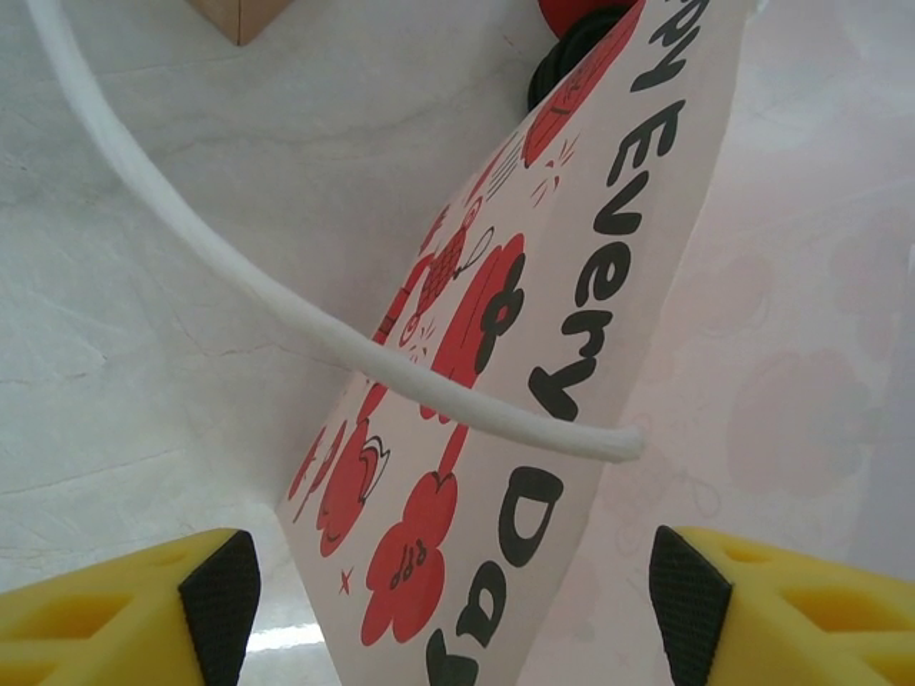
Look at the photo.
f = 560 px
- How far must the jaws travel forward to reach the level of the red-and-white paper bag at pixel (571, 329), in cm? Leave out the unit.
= 2.7
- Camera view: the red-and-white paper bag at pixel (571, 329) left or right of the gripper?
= right
